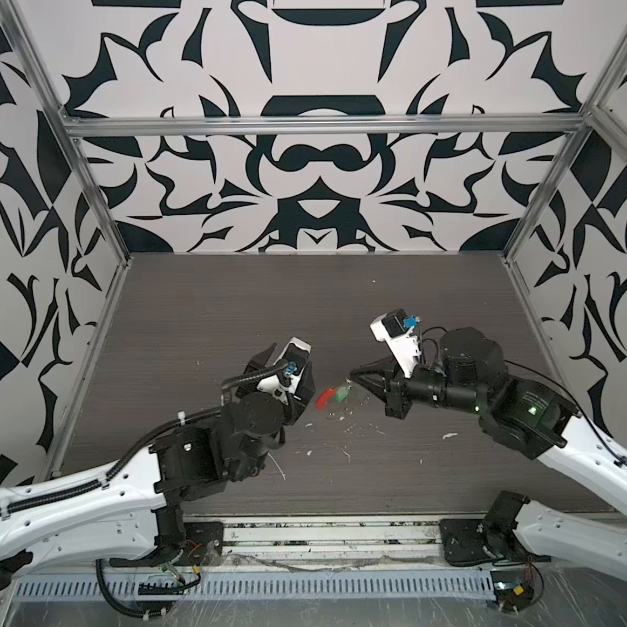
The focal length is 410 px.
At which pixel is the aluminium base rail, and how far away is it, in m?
(247, 542), 0.763 m
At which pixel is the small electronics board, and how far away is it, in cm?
(513, 591), 71.0 cm
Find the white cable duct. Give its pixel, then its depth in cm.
(83, 588), 71.0 cm
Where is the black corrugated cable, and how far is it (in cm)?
(99, 579), 71.2 cm
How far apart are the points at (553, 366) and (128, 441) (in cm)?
101.4
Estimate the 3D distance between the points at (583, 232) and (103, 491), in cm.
108.4
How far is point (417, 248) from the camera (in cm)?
126.6
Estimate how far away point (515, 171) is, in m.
1.064
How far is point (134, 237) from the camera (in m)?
1.228
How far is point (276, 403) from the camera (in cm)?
49.3
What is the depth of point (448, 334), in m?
0.524
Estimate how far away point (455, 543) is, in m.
0.746
